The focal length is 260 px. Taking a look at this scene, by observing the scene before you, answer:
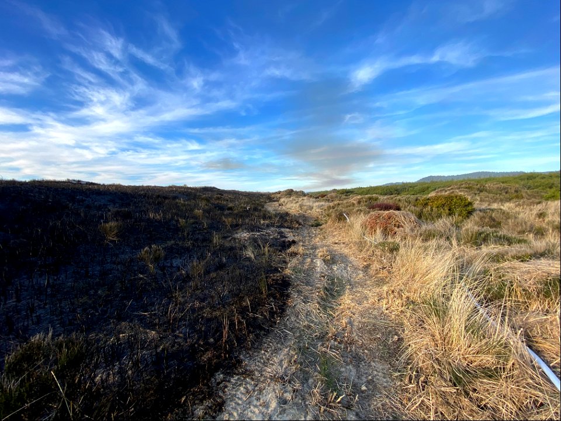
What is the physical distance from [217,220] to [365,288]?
29.0ft

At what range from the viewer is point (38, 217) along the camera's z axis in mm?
8500

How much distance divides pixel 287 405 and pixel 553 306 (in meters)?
3.50

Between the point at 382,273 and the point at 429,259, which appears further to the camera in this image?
the point at 382,273

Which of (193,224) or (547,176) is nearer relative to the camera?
(547,176)

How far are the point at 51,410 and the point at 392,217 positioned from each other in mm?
9699

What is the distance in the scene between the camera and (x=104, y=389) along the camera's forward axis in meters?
2.60

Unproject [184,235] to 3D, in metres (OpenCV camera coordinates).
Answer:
(-3.42, 0.88, 9.08)

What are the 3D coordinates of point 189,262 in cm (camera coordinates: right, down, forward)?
(-237, 136, 661)

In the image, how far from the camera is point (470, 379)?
2.71m

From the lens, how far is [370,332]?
3793mm

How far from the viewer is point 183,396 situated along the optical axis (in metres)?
2.60

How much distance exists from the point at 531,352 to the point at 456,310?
2.51 feet

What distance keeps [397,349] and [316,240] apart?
6.93 metres

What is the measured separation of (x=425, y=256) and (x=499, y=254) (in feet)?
3.91

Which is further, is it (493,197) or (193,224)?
(193,224)

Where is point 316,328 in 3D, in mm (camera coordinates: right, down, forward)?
(555, 1826, 3938)

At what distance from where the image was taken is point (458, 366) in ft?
9.49

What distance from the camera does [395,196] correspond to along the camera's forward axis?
2056 cm

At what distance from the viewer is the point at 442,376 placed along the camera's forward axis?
2.81 metres

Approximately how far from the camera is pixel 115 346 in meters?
3.29

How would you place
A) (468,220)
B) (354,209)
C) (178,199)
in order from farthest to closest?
(178,199), (354,209), (468,220)

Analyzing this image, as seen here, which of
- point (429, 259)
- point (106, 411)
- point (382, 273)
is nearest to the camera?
point (106, 411)
